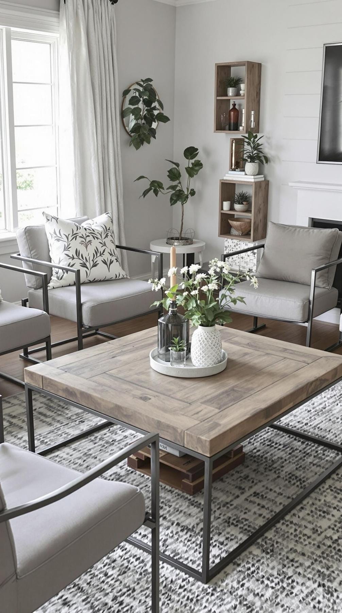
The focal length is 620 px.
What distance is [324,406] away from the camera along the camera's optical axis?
11.3ft

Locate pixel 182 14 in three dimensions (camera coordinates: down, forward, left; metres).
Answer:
(-2.83, 5.98, -0.11)

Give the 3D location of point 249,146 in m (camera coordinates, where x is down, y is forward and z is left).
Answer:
(-1.46, 5.62, -0.71)

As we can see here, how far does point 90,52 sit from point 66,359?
332 centimetres

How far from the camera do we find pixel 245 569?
212 cm

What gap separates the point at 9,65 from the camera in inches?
187

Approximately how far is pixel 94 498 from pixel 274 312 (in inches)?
105

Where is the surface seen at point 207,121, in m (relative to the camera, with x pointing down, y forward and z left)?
(-1.80, 5.98, -0.36)

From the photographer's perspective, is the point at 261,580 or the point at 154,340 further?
the point at 154,340

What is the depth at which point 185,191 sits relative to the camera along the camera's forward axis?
6250 mm

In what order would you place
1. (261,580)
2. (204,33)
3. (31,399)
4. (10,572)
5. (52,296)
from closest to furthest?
(10,572)
(261,580)
(31,399)
(52,296)
(204,33)

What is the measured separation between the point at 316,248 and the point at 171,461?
2380mm

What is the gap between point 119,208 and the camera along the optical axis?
5613 millimetres

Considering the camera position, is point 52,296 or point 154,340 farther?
point 52,296

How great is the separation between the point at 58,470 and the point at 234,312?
10.8 ft

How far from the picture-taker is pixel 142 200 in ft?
20.0

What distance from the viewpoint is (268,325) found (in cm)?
501

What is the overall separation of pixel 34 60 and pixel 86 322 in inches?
96.0

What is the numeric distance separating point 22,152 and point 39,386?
307 cm

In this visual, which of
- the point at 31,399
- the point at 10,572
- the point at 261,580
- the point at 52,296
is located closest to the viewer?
the point at 10,572

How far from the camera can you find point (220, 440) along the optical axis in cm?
203

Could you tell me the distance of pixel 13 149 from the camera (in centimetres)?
490

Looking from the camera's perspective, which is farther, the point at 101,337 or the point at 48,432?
the point at 101,337
